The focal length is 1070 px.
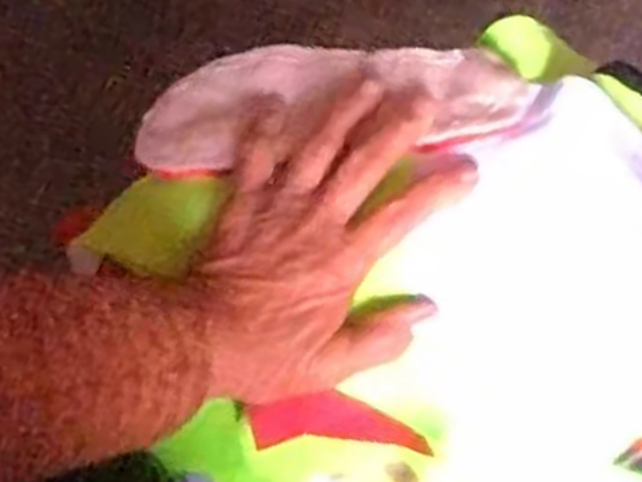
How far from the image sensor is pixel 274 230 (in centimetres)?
49.1

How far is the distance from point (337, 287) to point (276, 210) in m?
0.048

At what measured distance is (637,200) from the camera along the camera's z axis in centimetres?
49.2

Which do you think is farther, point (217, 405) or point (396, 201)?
point (217, 405)

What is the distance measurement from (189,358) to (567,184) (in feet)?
0.619

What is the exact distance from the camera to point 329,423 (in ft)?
1.633

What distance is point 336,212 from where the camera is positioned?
1.591 feet

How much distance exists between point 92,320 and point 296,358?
8.9cm

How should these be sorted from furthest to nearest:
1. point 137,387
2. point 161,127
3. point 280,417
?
point 161,127
point 280,417
point 137,387

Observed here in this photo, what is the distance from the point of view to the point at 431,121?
501 millimetres

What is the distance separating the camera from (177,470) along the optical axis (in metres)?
0.547

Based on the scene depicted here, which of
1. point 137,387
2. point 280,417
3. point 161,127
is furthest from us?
point 161,127

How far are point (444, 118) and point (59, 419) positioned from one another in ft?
0.714

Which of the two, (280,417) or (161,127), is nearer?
(280,417)

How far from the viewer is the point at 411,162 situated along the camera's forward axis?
49.2 centimetres

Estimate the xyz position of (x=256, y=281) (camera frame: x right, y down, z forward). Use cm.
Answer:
(-2.9, 1.8, 47.9)

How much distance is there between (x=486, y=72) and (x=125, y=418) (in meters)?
0.231

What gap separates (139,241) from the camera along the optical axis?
21.35 inches

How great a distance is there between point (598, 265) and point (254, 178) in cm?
16.6

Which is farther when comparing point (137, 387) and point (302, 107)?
point (302, 107)

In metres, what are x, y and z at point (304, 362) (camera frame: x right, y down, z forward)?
(-0.007, 0.053, 0.477)

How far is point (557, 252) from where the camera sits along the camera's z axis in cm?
49.0

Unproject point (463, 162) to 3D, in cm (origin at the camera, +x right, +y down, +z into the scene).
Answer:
(6.6, -3.6, 49.0)
